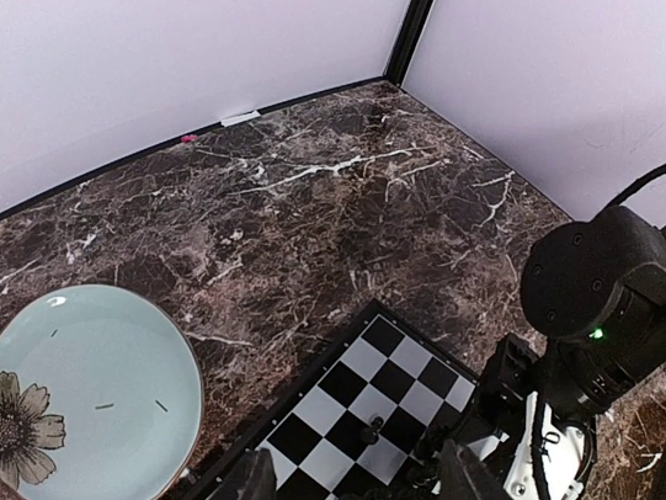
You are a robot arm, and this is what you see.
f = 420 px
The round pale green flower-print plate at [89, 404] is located 0.285 meters from the end effector's fingertips.
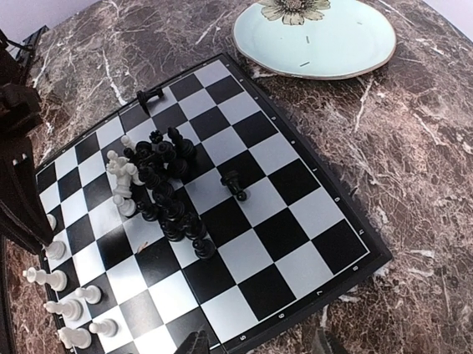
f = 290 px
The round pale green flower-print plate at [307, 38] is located 0.333 meters from the end effector's fingertips.
